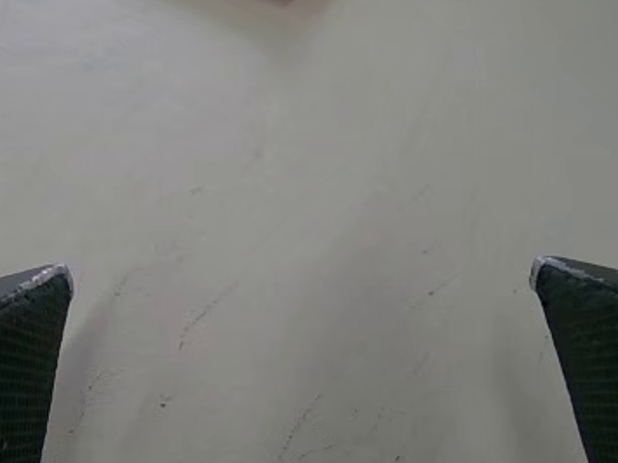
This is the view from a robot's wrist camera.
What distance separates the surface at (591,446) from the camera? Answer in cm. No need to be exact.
Close to 9 cm.
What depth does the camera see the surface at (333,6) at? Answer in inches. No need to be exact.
Roughly 7 in from the viewpoint.
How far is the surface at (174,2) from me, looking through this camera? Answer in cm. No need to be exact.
I'd say 17 cm.
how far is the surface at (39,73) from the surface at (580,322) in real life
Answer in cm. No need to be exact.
Looks like 12 cm.
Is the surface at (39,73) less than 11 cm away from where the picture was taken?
No.
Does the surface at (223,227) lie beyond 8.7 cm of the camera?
Yes.
